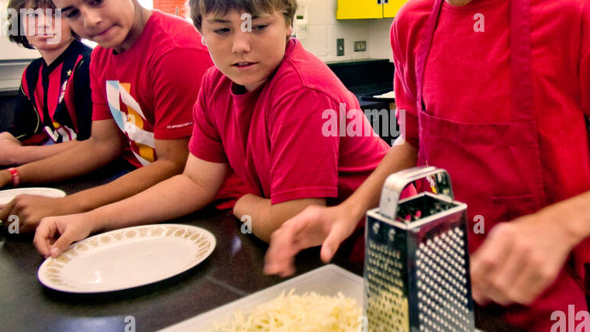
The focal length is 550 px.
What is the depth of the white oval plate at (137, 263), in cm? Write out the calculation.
Edge pixels: (37, 273), (216, 243)
Physical size ≈ 35.9 cm
Size in pixels = √((216 − 37)² + (273 − 243)²) = 181 px
Distance = focal length × physical size / size in pixels = 550 × 35.9 / 181 = 109.1 cm
